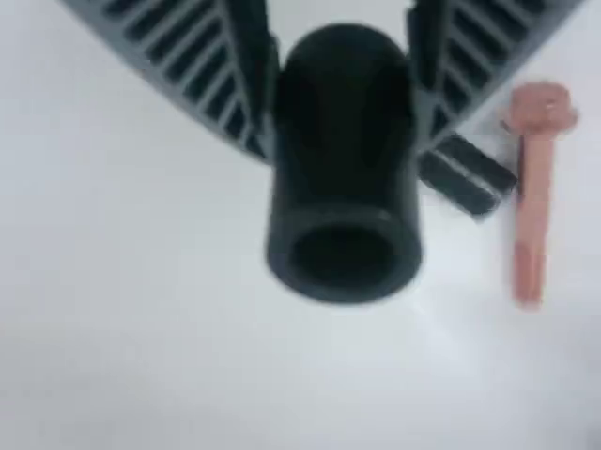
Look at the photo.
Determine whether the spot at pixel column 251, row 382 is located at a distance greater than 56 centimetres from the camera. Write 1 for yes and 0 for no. 0
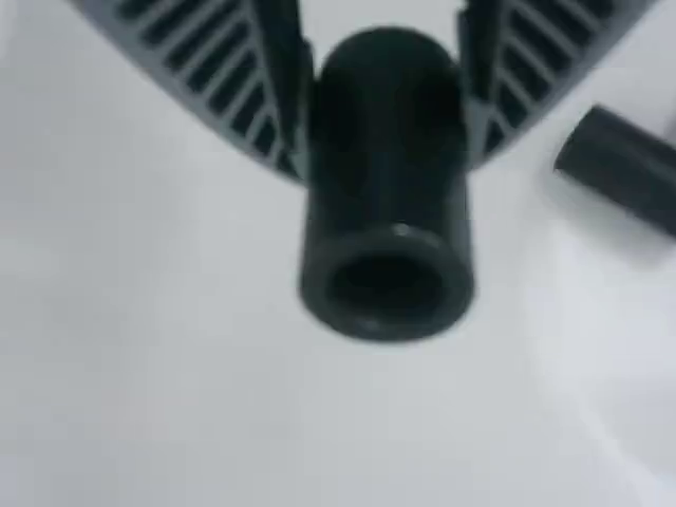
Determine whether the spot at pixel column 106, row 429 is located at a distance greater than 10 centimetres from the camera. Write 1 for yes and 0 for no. 1
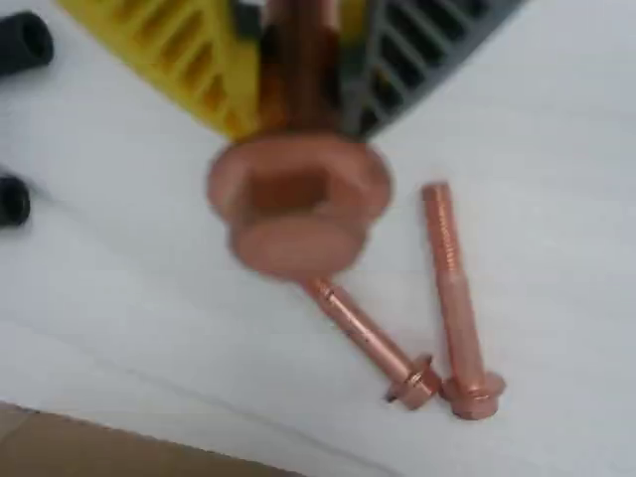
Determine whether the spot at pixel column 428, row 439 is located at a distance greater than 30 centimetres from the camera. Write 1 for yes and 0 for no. 0
